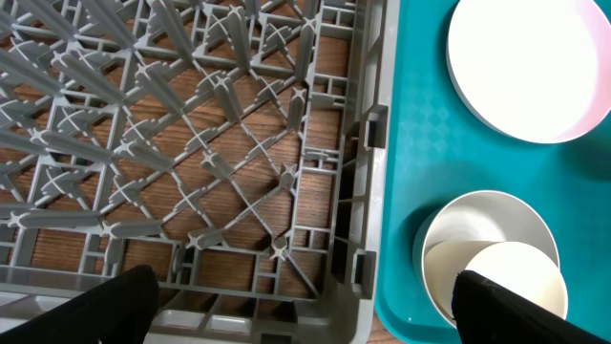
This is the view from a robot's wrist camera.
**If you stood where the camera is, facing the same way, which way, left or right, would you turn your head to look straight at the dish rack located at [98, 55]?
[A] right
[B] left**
[B]

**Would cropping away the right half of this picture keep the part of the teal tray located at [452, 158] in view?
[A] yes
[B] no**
[B]

